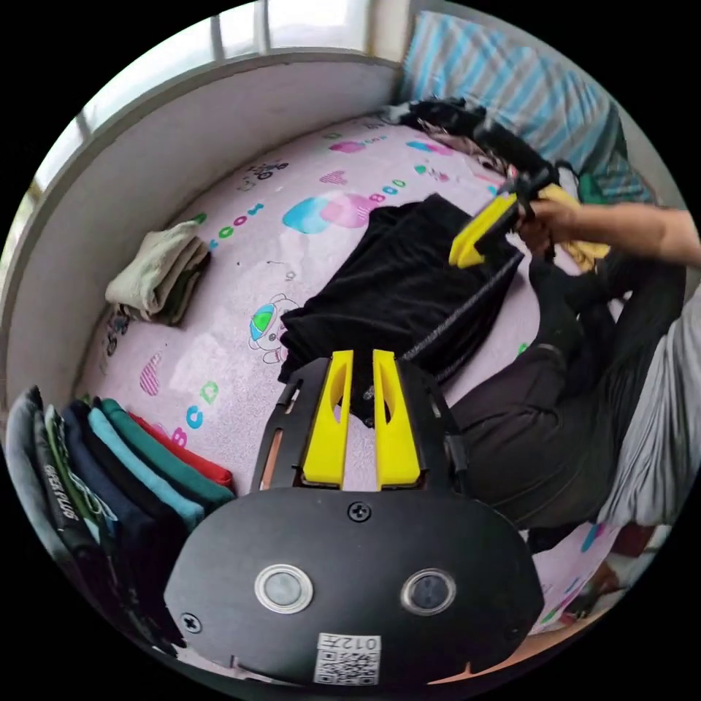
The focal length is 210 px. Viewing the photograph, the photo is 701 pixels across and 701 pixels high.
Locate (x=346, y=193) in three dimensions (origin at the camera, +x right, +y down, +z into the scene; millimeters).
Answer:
(-19, -489, 509)

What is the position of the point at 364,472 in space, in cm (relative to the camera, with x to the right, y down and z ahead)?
(1.9, 20.4, 32.7)

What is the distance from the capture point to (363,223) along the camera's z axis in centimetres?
47.3

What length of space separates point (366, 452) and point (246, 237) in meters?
0.596

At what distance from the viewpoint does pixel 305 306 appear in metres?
0.380

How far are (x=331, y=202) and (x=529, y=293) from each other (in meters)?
0.611

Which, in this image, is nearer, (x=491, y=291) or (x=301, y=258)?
(x=491, y=291)

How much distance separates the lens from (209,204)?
0.517 metres

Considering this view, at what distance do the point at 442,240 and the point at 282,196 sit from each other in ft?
1.632

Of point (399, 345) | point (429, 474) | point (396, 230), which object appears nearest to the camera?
point (429, 474)

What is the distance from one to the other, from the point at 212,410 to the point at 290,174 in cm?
78.6

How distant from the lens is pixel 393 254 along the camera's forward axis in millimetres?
415

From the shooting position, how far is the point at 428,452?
6.8 centimetres

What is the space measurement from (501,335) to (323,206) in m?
0.570

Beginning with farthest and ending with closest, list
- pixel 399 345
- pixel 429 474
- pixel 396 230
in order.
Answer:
1. pixel 396 230
2. pixel 399 345
3. pixel 429 474

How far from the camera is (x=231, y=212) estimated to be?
496 millimetres

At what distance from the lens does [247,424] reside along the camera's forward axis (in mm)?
349

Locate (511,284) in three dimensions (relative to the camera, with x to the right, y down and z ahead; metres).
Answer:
(0.414, -0.187, 0.423)

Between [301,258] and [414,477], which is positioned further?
[301,258]

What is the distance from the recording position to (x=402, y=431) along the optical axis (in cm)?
7.6

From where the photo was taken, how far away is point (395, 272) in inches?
15.77

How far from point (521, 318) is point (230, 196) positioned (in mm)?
979

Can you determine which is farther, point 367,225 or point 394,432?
point 367,225
